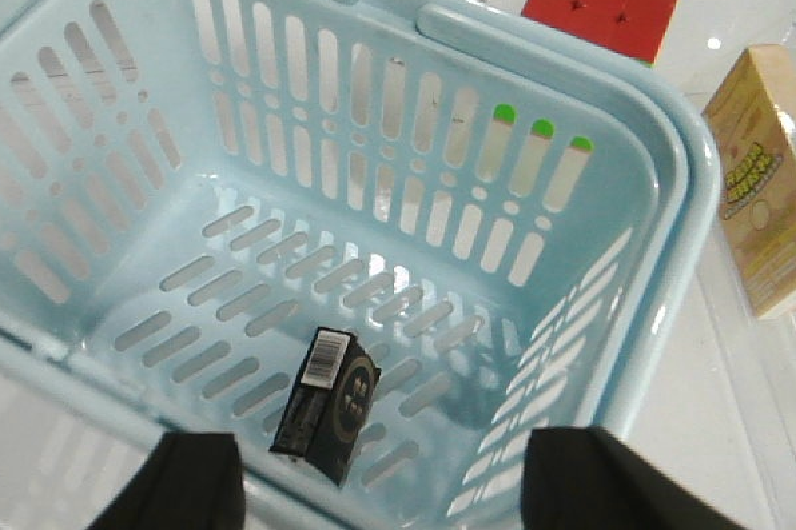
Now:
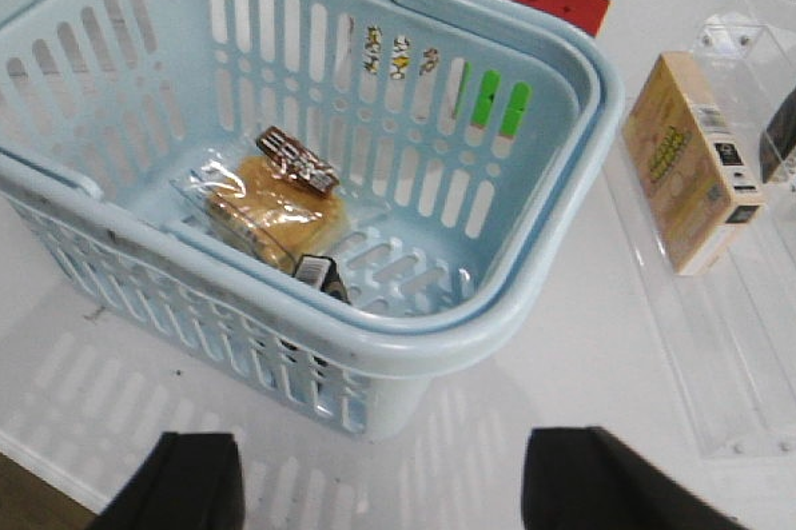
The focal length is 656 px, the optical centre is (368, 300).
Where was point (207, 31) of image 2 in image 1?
[197, 51]
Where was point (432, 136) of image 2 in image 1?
[468, 181]
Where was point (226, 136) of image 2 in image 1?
[230, 160]
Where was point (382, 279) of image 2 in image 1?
[413, 334]
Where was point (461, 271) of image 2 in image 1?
[504, 321]
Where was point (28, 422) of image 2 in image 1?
[22, 519]
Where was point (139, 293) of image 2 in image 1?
hidden
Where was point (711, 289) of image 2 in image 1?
[795, 333]
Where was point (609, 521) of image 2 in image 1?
on the gripper
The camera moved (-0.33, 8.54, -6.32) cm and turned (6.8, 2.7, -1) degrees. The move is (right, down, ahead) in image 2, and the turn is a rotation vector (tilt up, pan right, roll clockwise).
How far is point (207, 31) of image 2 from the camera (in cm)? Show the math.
Same point in image 1: (197, 51)
Lens distortion: small
With the camera's turn undone = (197, 51) rotated by (-6.8, -2.7, 1) degrees = (174, 131)
Disparity in y = 131 - 31 = 100 px
Pixels from centre = 131 - 300 = -169 px
Depth = (focal length * move down - pixels from centre * move ahead) / disparity = (656 * 8.54 - (-169) * (-6.32)) / 100 = (5602.24 - 1068.08) / 100 = 4534.16 / 100 = 45.3 cm
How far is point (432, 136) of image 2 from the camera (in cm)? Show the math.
Same point in image 1: (468, 181)
Lens distortion: small
With the camera's turn undone = (468, 181) rotated by (-6.8, -2.7, 1) degrees = (437, 262)
Disparity in y = 262 - 136 = 126 px
Pixels from centre = 262 - 300 = -38 px
Depth = (focal length * move down - pixels from centre * move ahead) / disparity = (656 * 8.54 - (-38) * (-6.32)) / 126 = (5602.24 - 240.16) / 126 = 5362.08 / 126 = 42.6 cm
